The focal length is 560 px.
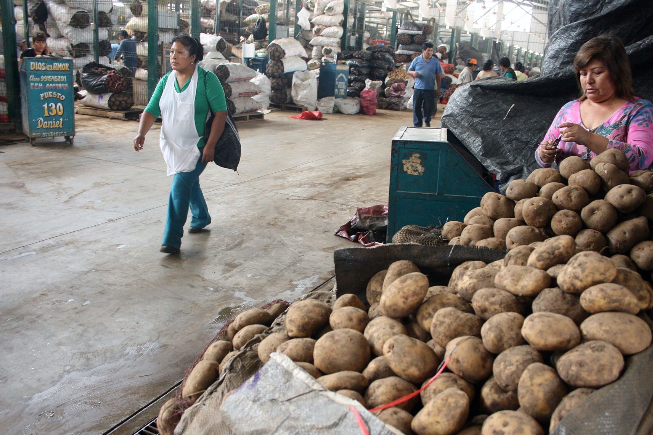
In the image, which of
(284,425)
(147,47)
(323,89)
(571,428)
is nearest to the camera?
(571,428)

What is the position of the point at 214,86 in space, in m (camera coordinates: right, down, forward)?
(-0.84, -0.99, 4.26)

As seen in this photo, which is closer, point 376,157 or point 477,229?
point 477,229

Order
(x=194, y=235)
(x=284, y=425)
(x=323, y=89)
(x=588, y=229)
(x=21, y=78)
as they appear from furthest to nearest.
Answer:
(x=323, y=89)
(x=21, y=78)
(x=194, y=235)
(x=588, y=229)
(x=284, y=425)

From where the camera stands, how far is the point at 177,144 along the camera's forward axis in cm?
425

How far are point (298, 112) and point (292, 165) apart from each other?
640 centimetres

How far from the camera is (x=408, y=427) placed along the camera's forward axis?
156cm

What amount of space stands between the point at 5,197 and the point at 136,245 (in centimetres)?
200

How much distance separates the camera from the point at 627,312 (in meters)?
1.64

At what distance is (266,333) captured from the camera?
90.5 inches

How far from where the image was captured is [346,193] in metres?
6.36

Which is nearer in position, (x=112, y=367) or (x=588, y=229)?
(x=588, y=229)

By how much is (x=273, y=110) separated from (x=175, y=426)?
1233 cm

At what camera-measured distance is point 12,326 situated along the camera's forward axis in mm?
3177

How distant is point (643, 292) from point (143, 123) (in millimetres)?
3725

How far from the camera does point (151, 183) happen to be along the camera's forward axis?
251 inches

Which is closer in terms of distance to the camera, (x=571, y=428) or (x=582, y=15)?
(x=571, y=428)

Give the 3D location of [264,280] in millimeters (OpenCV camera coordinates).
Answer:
(-436, 445, 3984)

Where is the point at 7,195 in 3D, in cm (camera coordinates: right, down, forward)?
(-318, -22, 565)

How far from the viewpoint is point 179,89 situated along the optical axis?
4197mm

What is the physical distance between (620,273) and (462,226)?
3.66 feet

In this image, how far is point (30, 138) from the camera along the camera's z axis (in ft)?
26.3

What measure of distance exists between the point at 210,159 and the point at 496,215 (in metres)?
2.47
